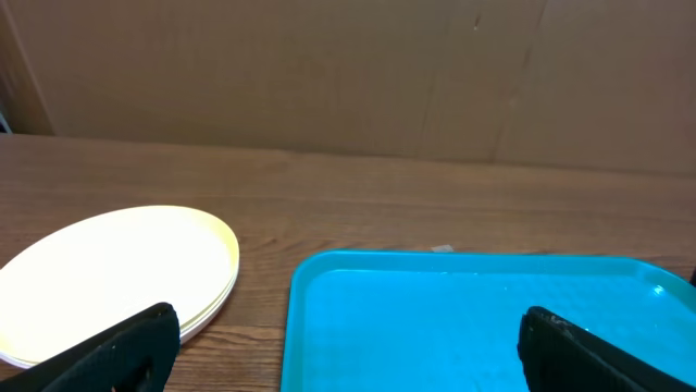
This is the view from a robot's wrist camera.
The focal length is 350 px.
**Question:** Which is further off, the plates at <120, 267> or the spot at <516, 41>?
**Answer:** spot at <516, 41>

**Question:** the depth at the spot at <624, 219>? Use inches.
**Answer:** 20.1

**Question:** Is it the case that the spot at <215, 252> lies farther from the camera than the spot at <145, 74>?
**Answer:** No.

**Question:** Now find how far the plates at <120, 267> is from the tray at <477, 316>. Use inches.
**Answer:** 13.4

**Question:** closest to cam between the tray at <477, 316> and the spot at <198, 155>?
**Answer:** tray at <477, 316>

**Question:** The spot at <317, 155> — depth? Use inches.
**Answer:** 23.9

**Question:** If you measured straight from the spot at <624, 219> to the spot at <261, 360> with a ruler, what would you get? Use inches.
**Answer:** 21.1

